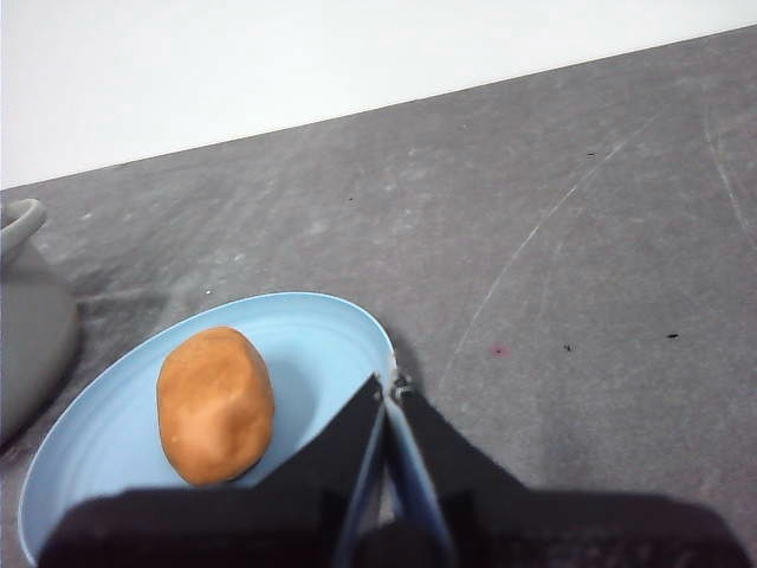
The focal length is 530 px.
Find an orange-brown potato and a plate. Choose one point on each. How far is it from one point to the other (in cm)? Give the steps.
Orange-brown potato: pixel (214, 385), depth ~ 24.7 cm
Plate: pixel (319, 342), depth ~ 33.9 cm
Difference in the image plane ~ 3.8 cm
Depth difference = 33.9 - 24.7 = 9.2 cm
Total distance = sqrt(difference in the image plane**2 + depth difference**2) = sqrt(3.8**2 + 9.2**2) = 10.0 cm
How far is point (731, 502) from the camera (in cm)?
20.5
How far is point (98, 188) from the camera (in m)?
0.757
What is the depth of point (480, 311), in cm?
33.4
